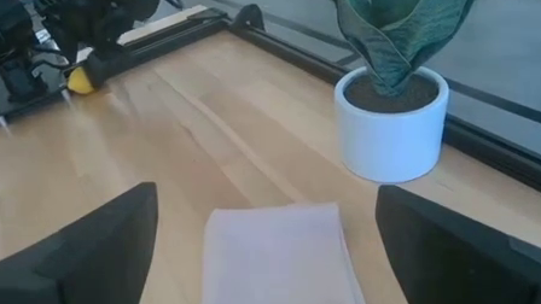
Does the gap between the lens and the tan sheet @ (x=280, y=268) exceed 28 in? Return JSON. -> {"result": false}
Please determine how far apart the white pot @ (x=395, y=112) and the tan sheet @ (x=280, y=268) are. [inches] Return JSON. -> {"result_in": 6.3}
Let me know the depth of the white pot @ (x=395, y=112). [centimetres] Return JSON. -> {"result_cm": 34.1}
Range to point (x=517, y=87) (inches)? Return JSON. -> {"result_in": 70.7}
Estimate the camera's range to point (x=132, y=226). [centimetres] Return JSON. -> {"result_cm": 9.2}
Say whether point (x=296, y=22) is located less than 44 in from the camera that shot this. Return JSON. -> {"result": false}
